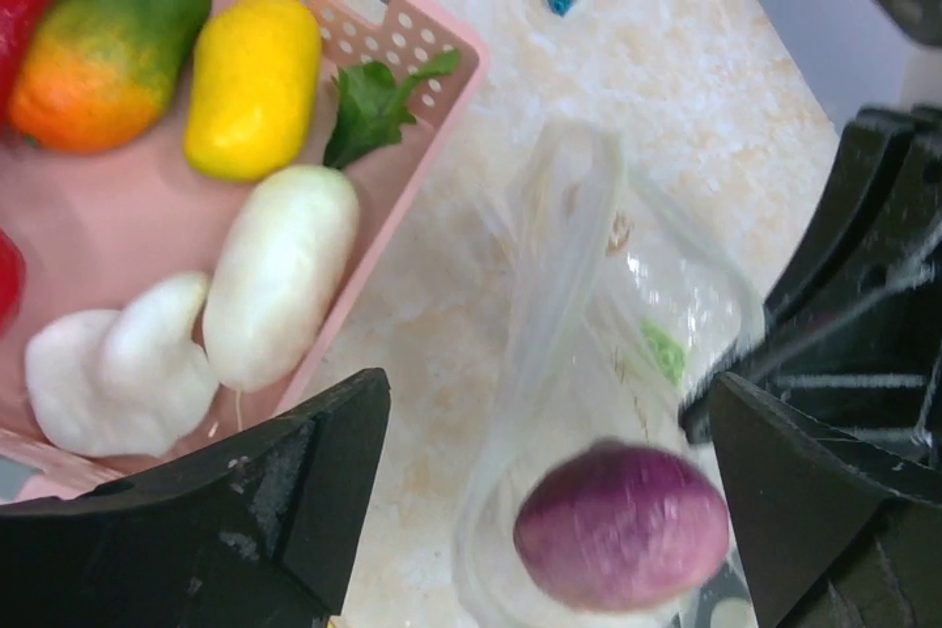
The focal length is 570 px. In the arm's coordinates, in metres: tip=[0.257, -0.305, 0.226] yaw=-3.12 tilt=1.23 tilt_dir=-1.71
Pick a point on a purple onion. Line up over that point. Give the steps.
Purple onion: at (622, 520)
Going straight down, the gripper lands at: (394, 451)
Gap right in the image ≈ 0.038 m
Gap up in the image ≈ -0.034 m
Image right, in the arm's axes = (cos(yaw), sin(yaw)) = (cos(-3.12), sin(-3.12)) = (-1.000, -0.022)
Image up, in the arm's axes = (-sin(yaw), cos(yaw)) = (0.022, -1.000)
Move = gap right × image right + gap up × image up = 0.038 × (-1.000, -0.022) + (-0.034) × (0.022, -1.000) = (-0.039, 0.033) m
Goal = tip + move = (0.257, -0.305) + (-0.039, 0.033) = (0.218, -0.272) m
Distance to move = √((-0.039)² + 0.033²) = 0.051 m
Lined up before moving (within 0.02 m)? 0.051 ≥ 0.02, so no
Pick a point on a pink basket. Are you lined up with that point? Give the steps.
Pink basket: at (113, 219)
Going straight down, the gripper lands at: (394, 451)
Gap right in the image ≈ -0.159 m
Gap up in the image ≈ 0.112 m
Image right, in the arm's axes = (cos(yaw), sin(yaw)) = (cos(-3.12), sin(-3.12)) = (-1.000, -0.022)
Image up, in the arm's axes = (-sin(yaw), cos(yaw)) = (0.022, -1.000)
Move = gap right × image right + gap up × image up = -0.159 × (-1.000, -0.022) + 0.112 × (0.022, -1.000) = (0.161, -0.109) m
Goal = tip + move = (0.257, -0.305) + (0.161, -0.109) = (0.418, -0.414) m
Distance to move = √(0.161² + (-0.109)²) = 0.194 m
Lined up (within 0.02 m)? 0.194 ≥ 0.02, so no
